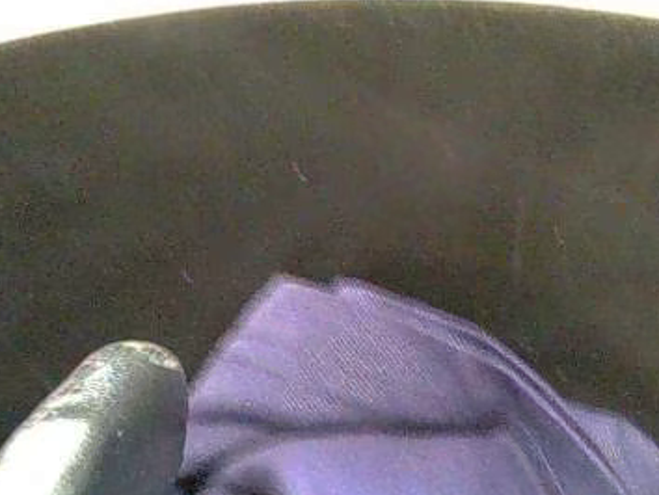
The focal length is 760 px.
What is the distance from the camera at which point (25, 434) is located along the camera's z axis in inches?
2.94

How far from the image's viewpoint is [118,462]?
0.072 metres

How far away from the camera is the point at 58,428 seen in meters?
0.073

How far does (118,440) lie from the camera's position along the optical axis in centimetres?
7.3

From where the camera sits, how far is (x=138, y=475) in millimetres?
77
